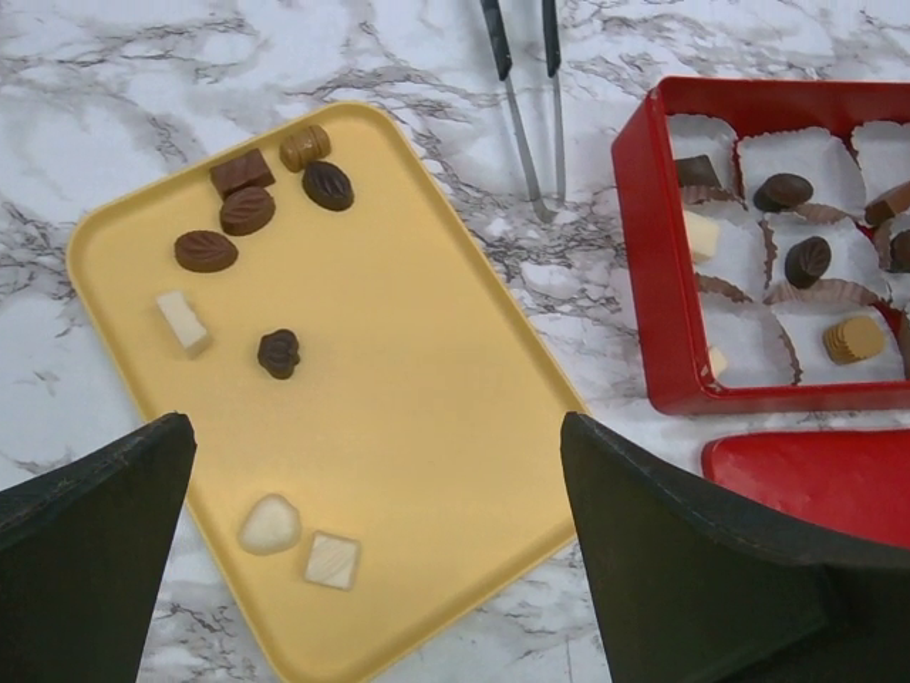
For someone looking through this camera's viewfinder, is the red box at (757,106) on their right or left?
A. left
B. right
B. right
Should someone behind the camera, looking the same way, grab the red lid at (899,487) with their left or right hand to avoid reaching across their body?
A. left
B. right
B. right
